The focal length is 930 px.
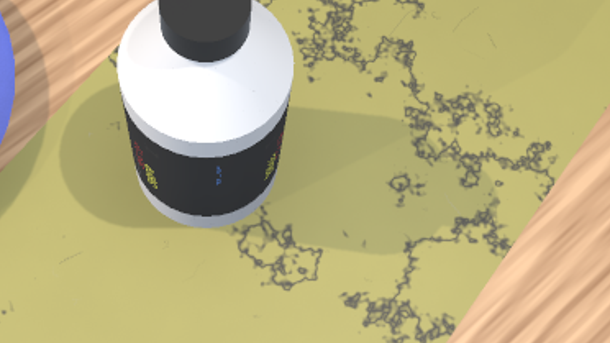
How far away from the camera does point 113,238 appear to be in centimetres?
40.2

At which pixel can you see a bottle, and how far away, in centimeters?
[205,96], 31.6 centimeters

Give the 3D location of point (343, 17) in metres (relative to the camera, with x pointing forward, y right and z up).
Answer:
(0.455, 0.018, 0.074)

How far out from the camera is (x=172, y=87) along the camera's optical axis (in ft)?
1.04

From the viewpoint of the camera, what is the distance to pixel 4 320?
38.3cm

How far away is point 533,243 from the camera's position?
419 mm

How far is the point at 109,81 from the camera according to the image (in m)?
0.43

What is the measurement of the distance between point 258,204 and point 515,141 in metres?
0.12

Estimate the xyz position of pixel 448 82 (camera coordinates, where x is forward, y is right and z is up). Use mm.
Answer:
(447, 67, 41)

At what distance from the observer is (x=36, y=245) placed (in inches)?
15.63

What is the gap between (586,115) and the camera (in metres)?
0.45

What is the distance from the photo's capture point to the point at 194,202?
37.9cm
